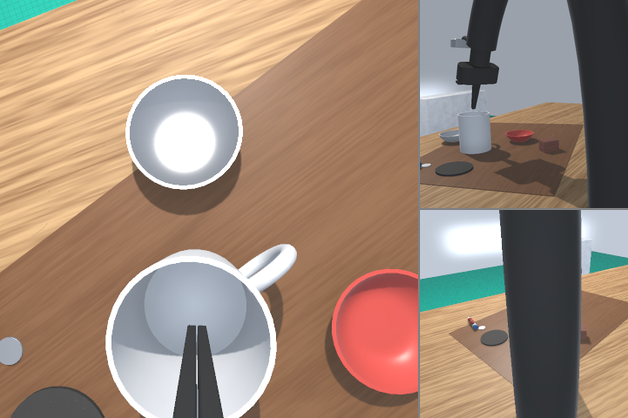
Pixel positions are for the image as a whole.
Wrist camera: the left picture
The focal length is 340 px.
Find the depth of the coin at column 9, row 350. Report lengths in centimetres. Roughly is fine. Depth: 27 centimetres.
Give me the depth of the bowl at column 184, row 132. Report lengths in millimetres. The depth is 288 millimetres.
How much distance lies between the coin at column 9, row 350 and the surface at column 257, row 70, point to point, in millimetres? My estimate is 316 millimetres.
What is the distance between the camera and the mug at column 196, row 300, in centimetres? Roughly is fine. Depth: 28 centimetres.
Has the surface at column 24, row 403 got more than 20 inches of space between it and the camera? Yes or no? no
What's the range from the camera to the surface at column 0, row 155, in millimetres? The depth is 289 millimetres.
